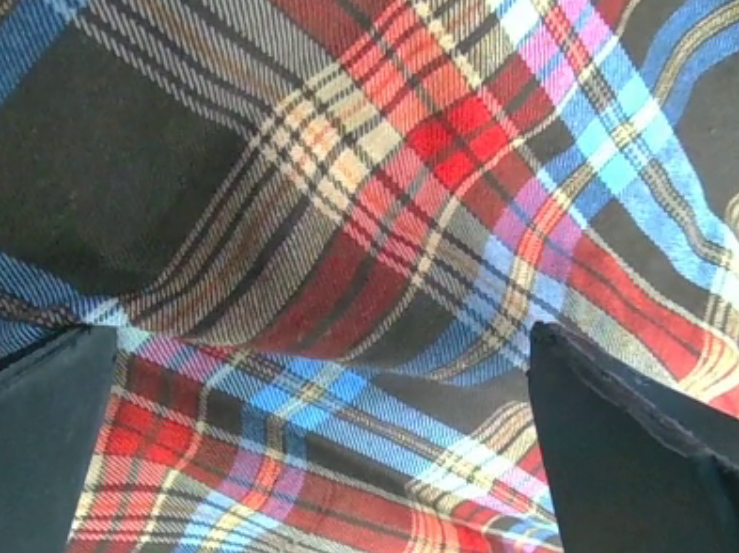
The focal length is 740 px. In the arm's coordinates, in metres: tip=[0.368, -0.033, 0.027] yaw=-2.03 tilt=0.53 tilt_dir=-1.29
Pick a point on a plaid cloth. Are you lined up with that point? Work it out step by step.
Plaid cloth: pixel (320, 91)
Going straight down, the gripper lands at: (295, 299)
Offset right in the picture ≈ 0.007 m
Offset up in the picture ≈ 0.045 m
Picture right, in the arm's axes = (cos(yaw), sin(yaw)) = (cos(-2.03), sin(-2.03)) = (-0.443, -0.896)
Picture up, in the arm's axes = (-sin(yaw), cos(yaw)) = (0.896, -0.443)
Move = offset right × picture right + offset up × picture up = 0.007 × (-0.443, -0.896) + 0.045 × (0.896, -0.443) = (0.037, -0.026) m
Goal = tip + move = (0.368, -0.033) + (0.037, -0.026) = (0.405, -0.059) m
Length of the move = √(0.037² + (-0.026)²) = 0.045 m
Lined up (within 0.02 m)? 0.045 ≥ 0.02, so no
